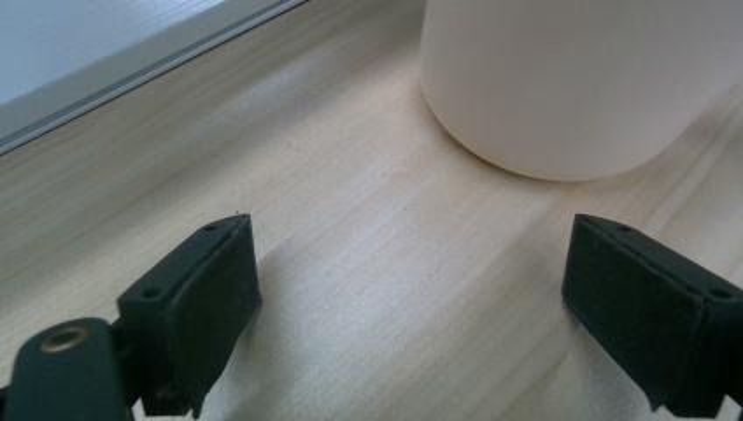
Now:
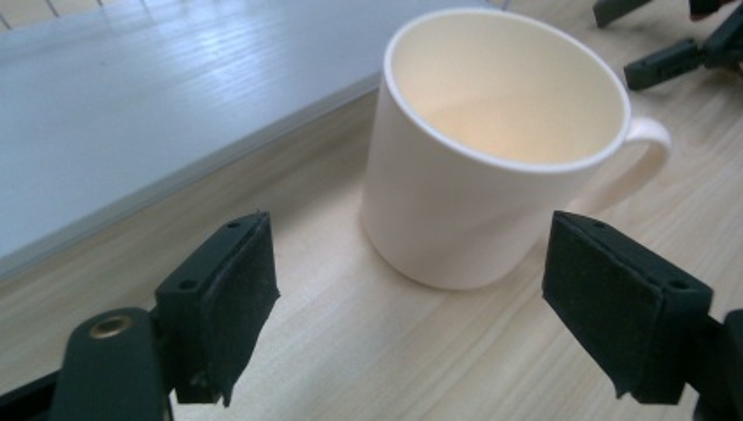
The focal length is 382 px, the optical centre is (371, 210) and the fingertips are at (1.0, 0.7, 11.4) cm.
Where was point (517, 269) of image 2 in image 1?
[665, 154]
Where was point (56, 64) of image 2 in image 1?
out of view
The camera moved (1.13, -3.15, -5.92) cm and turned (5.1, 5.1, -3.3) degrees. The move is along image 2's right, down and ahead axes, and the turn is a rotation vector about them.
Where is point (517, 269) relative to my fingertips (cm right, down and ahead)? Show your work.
Same point in image 1: (665, 154)
Lens distortion: small
Without the rotation = (665, 154) rotated by (-5.1, -5.1, 3.3) degrees = (614, 206)
Shift in x = 614 - 517 = 97 px
Pixels from centre = 614 - 371 = 243 px
Depth = (focal length * move right - pixels from centre * move ahead) / shift = (382 * 1.13 - 243 * (-5.92)) / 97 = (431.66 - (-1438.56)) / 97 = 1870.22 / 97 = 19.3 cm
Right of the camera = (x - centre x) * depth / focal length = (517 - 371) * 19.3 / 382 = 7.4 cm
Down from the camera = (y - centre y) * depth / focal length = (269 - 210) * 19.3 / 382 = 3.0 cm
Offset = (right, down, depth) - fingertips = (7.4, 3.0, 19.3) - (1.0, 0.7, 11.4) = (6.4, 2.3, 7.9) cm
Between the fingers? no
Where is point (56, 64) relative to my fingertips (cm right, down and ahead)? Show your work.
Same point in image 1: out of view, so can't triangulate
Depth by eye ~ 21.2 cm
Right of the camera ~ -17.7 cm
Down from the camera ~ -8.2 cm
Offset = (right, down, depth) - fingertips = (-17.7, -8.2, 21.2) - (1.0, 0.7, 11.4) = (-18.7, -8.9, 9.8) cm
Between the fingers? no
